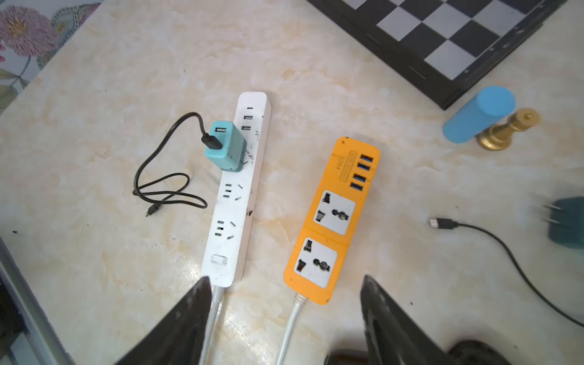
Seen from the wrist camera, the teal charger located at (226, 157) is offset from the fingertips by six centimetres left.
For a straight-on approach to the black plug located at (210, 140), shift the end effector seven centimetres left and three centimetres up.
In the gripper's forward direction, the gap from the tips to the teal charger located at (226, 157) measures thirteen centimetres.
The black plug located at (210, 140) appears at a camera distance of twenty centimetres.
